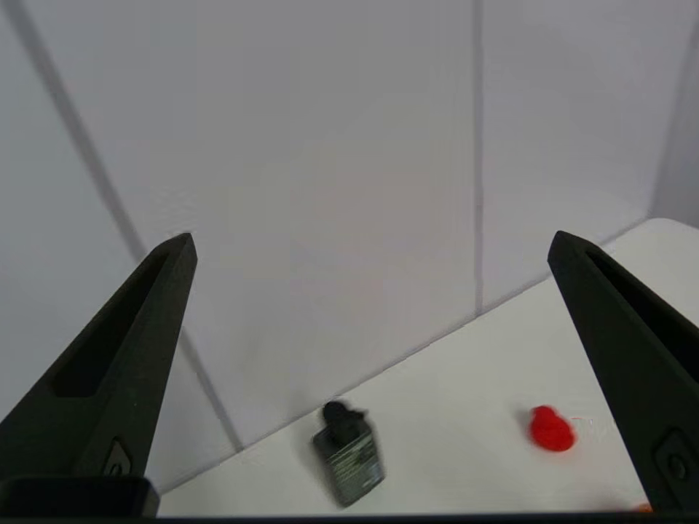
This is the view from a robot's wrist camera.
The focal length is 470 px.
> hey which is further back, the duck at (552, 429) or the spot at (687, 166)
The spot at (687, 166)
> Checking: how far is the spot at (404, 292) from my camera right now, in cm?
63.5 centimeters
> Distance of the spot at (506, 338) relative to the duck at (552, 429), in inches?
7.1 inches
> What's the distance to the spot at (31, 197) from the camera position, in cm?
36.7 centimeters
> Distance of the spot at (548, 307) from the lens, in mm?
731 millimeters
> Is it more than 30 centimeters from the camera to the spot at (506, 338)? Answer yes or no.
Yes
